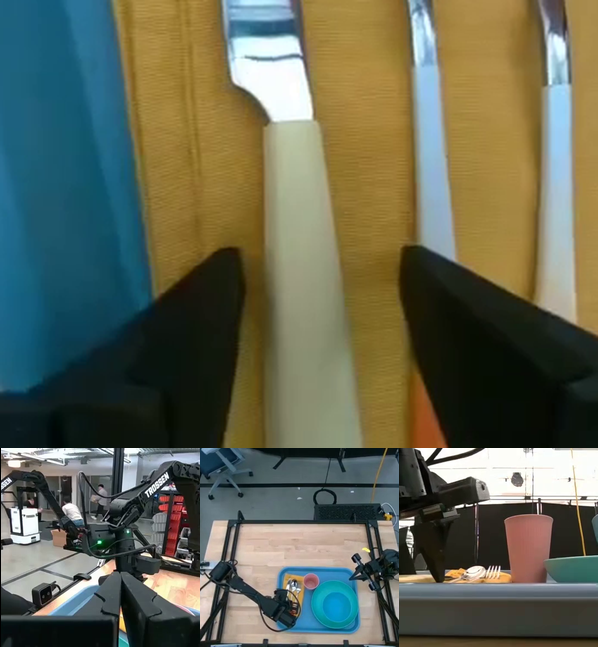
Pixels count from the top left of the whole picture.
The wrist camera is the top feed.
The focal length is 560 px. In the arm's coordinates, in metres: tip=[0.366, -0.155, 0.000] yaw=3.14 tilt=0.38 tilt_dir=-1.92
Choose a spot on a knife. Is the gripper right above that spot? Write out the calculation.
Knife: at (302, 248)
Where the gripper would land: (315, 265)
Offset right in the image ≈ -0.004 m
Offset up in the image ≈ 0.004 m
Image right, in the arm's axes = (cos(yaw), sin(yaw)) = (cos(3.14), sin(3.14)) = (-1.000, 0.002)
Image up, in the arm's axes = (-sin(yaw), cos(yaw)) = (-0.002, -1.000)
Move = offset right · image right + offset up · image up = -0.004 · (-1.000, 0.002) + 0.004 · (-0.002, -1.000) = (0.004, -0.004) m
Goal = tip + move = (0.366, -0.155) + (0.004, -0.004) = (0.370, -0.159) m
Distance to move = √(0.004² + (-0.004)²) = 0.006 m
Lined up (within 0.02 m)? 0.006 < 0.02, so yes
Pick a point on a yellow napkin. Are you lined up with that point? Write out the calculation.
Yellow napkin: at (362, 199)
Where the gripper would land: (315, 265)
Offset right in the image ≈ 0.010 m
Offset up in the image ≈ 0.013 m
Image right, in the arm's axes = (cos(yaw), sin(yaw)) = (cos(3.14), sin(3.14)) = (-1.000, 0.002)
Image up, in the arm's axes = (-sin(yaw), cos(yaw)) = (-0.002, -1.000)
Move = offset right · image right + offset up · image up = 0.010 · (-1.000, 0.002) + 0.013 · (-0.002, -1.000) = (-0.010, -0.013) m
Goal = tip + move = (0.366, -0.155) + (-0.010, -0.013) = (0.356, -0.168) m
Distance to move = √((-0.010)² + (-0.013)²) = 0.016 m
Lined up (within 0.02 m)? 0.016 < 0.02, so yes
